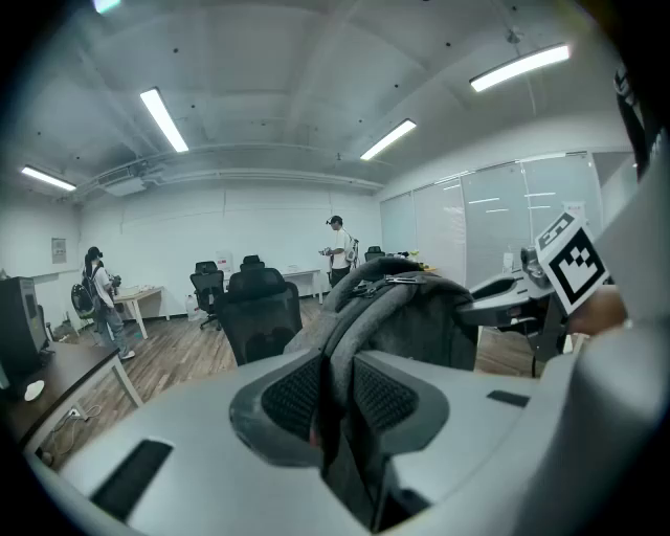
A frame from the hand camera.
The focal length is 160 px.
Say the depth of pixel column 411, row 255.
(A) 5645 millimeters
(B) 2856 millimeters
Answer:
B
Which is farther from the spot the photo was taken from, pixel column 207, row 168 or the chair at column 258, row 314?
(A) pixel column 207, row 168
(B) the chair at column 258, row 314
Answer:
A
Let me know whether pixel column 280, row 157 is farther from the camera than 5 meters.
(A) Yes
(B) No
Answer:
B
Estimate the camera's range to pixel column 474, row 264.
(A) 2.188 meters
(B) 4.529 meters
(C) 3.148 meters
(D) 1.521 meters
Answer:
A
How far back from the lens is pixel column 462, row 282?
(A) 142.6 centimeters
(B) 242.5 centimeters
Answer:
B
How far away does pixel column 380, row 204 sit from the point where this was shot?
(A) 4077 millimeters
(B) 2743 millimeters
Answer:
A
